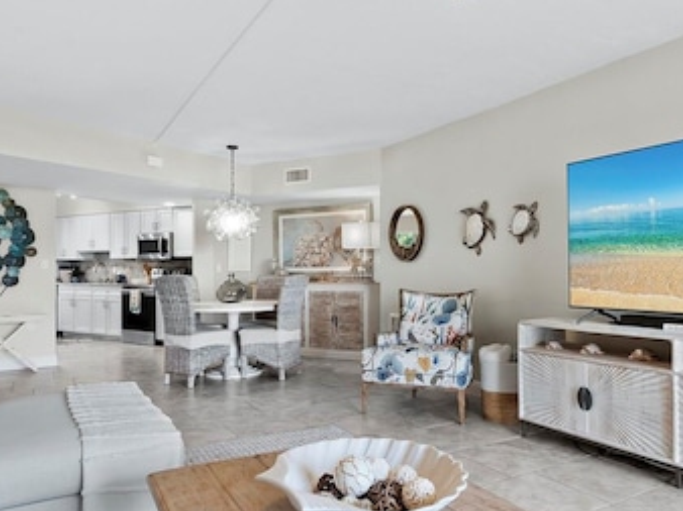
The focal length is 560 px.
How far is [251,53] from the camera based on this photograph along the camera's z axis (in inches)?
139

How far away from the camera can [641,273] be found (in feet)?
9.82

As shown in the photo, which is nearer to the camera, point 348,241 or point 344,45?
point 344,45

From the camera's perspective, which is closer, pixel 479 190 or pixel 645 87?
pixel 645 87

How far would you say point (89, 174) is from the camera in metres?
5.64

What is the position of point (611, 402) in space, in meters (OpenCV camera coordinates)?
(1.46, 0.79, 2.86)

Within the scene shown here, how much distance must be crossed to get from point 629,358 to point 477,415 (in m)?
1.40

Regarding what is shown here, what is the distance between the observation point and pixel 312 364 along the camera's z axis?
21.4 feet

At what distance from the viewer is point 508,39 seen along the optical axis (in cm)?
320

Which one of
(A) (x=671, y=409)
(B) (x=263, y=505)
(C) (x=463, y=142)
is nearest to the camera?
(B) (x=263, y=505)

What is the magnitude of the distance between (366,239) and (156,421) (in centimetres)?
427

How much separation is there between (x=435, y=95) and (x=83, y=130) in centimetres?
316

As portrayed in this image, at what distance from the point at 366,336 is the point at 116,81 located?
3.84m

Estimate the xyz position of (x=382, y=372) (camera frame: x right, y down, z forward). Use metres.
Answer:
(0.33, 0.87, 4.12)

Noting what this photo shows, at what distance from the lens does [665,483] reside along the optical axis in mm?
2587

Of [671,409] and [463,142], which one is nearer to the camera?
[671,409]

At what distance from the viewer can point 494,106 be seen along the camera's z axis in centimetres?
445

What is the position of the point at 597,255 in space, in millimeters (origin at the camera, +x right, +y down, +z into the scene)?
(1563, 1, 3260)

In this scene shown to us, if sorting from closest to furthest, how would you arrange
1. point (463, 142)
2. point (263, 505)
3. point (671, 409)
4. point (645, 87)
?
point (263, 505) → point (671, 409) → point (645, 87) → point (463, 142)

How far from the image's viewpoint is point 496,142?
14.6 ft

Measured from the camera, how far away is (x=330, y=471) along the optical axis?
149 cm

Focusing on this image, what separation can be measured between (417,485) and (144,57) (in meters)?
3.19

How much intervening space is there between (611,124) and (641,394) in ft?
5.75
